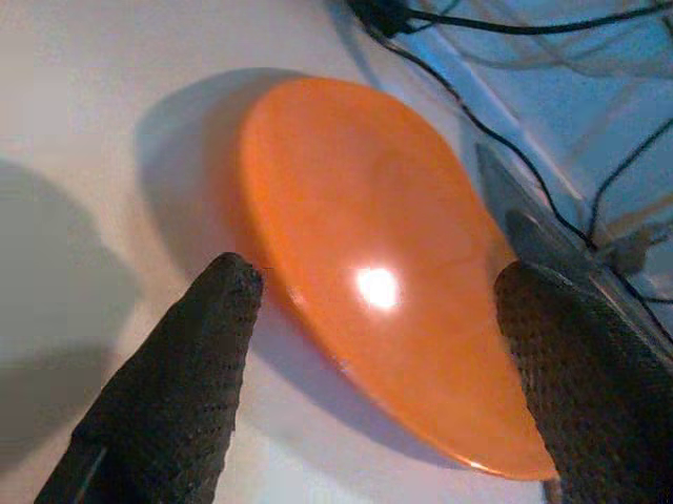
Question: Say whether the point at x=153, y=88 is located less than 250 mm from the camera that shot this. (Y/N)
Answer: Y

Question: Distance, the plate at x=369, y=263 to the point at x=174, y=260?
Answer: about 92 mm

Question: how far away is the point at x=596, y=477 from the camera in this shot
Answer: about 65 mm

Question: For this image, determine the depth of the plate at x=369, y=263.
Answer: about 197 mm

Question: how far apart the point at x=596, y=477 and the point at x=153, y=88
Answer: about 181 mm

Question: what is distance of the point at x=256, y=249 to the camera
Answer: about 158 mm

